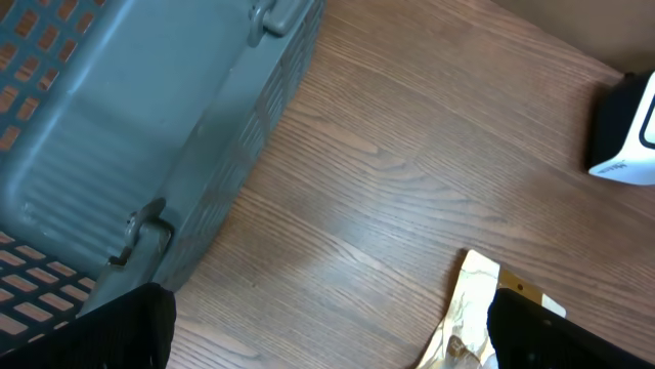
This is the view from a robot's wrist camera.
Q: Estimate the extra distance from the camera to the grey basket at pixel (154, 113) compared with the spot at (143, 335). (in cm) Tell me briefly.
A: 31.2 cm.
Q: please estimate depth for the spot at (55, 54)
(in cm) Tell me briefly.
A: Roughly 35.8 cm.
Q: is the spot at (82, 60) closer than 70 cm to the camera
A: Yes
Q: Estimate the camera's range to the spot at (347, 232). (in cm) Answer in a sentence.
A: I'd estimate 40.7 cm.
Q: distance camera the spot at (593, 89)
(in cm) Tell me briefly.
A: Close to 44.5 cm.
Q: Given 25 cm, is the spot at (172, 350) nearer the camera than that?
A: No
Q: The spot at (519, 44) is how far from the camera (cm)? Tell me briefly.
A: Depth: 44.4 cm.
